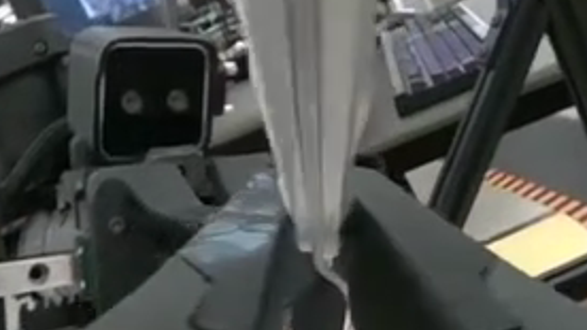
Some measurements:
The camera's distance to the point at [115, 269] comes out to 21.0 centimeters.
Between the point at [3, 94] and the point at [264, 194], the object deeper in the scene is the point at [3, 94].
Comparing the point at [356, 18] with the point at [375, 182], the object at greater depth is the point at [375, 182].
The camera is separated from the point at [111, 99] by 24.6 centimeters.
Judging by eye, the point at [473, 256] is 7.6 centimeters from the camera.
The vector from the point at [473, 256] to the point at [375, 182] has a length of 2.7 centimeters.
Measured point to point, the point at [356, 18] and the point at [115, 269] are 16.4 centimeters apart.
